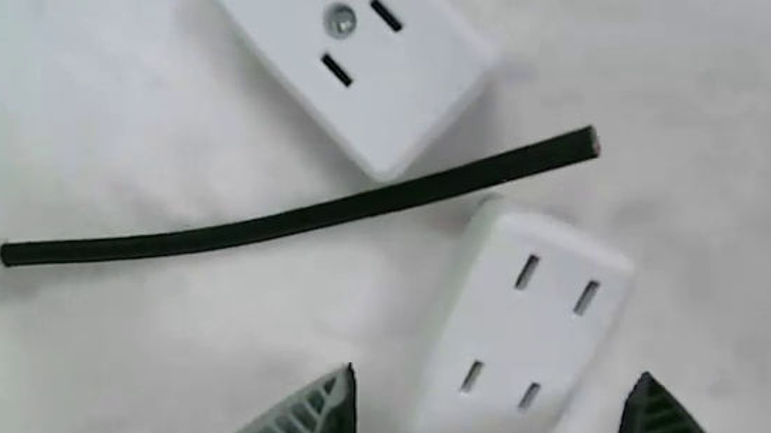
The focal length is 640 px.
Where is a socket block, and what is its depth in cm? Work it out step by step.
Pixel: (524, 336)
Endpoints: (436, 319), (579, 381)
Size in pixels = √((579 − 436)² + (381 − 319)²) = 156 px
Physical size ≈ 3.2 cm
Depth = focal length × physical size / size in pixels = 640 × 3.2 / 156 = 13.1 cm
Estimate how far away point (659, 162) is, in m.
0.12
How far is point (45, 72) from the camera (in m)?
0.12
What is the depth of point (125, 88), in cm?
11.9
